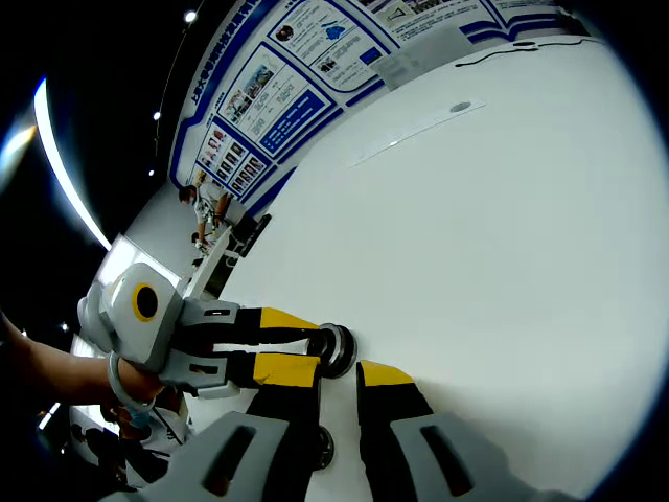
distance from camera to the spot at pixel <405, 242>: 190 millimetres.
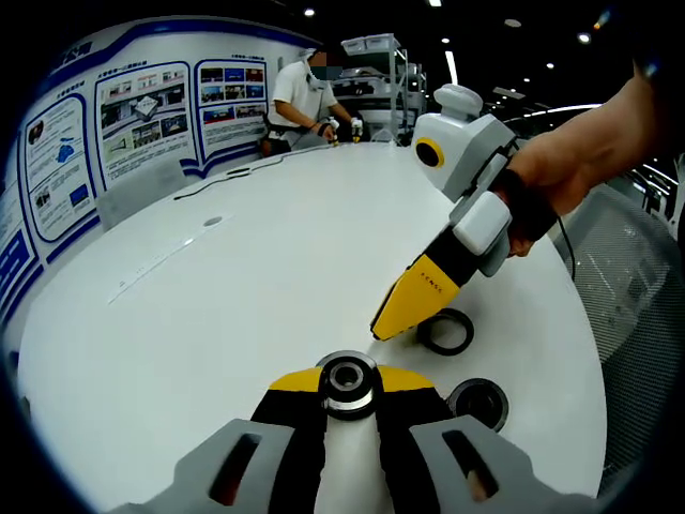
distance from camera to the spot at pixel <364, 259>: 252 millimetres.
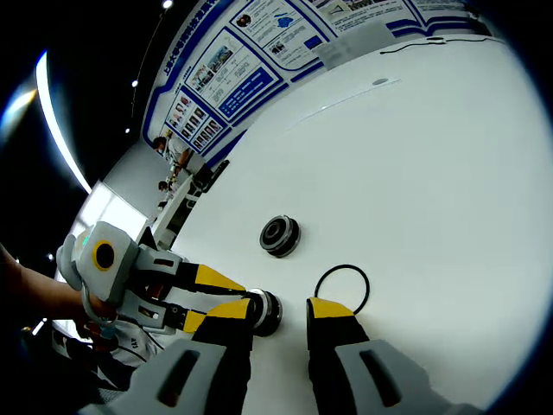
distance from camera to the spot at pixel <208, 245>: 326 millimetres.
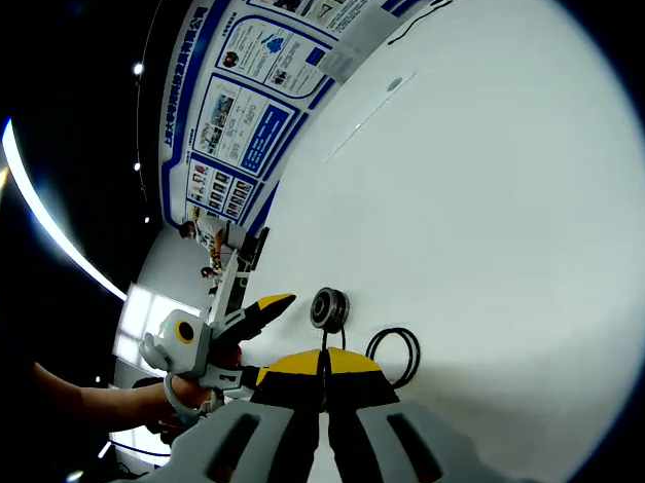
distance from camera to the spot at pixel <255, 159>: 2573 millimetres.
